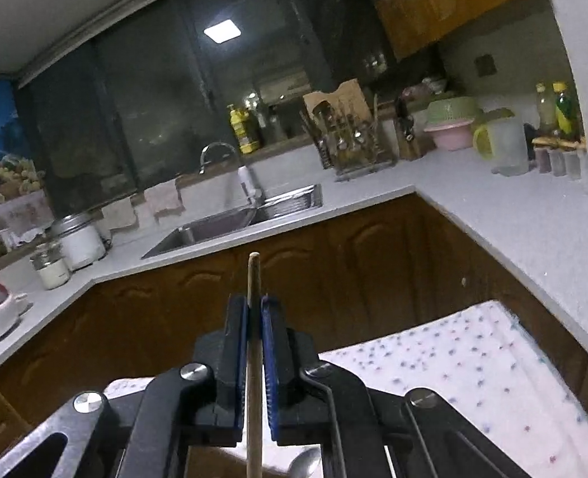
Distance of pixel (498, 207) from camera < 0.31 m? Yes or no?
No

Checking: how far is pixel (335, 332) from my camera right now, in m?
Around 1.380 m

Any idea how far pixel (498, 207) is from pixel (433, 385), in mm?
Around 511 mm

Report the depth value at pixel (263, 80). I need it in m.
Around 1.730 m

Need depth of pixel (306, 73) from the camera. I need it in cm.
Around 170.0 cm

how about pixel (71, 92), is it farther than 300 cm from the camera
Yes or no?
No

